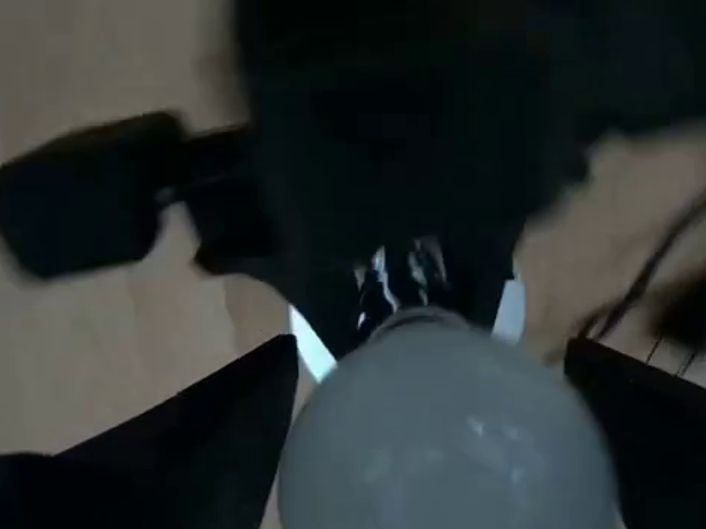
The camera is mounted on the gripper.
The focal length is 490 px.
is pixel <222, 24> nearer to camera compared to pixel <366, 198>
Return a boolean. False
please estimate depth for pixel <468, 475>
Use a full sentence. The camera is separated from pixel <468, 475> by 7.4 cm.
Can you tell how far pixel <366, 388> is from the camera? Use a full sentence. In this image, the depth of pixel <366, 388> is roughly 8.3 cm.
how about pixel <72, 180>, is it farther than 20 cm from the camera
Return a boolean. False
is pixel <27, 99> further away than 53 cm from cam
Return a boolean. False
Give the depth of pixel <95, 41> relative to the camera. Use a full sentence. In this image, the depth of pixel <95, 41> is roughly 20.7 cm.
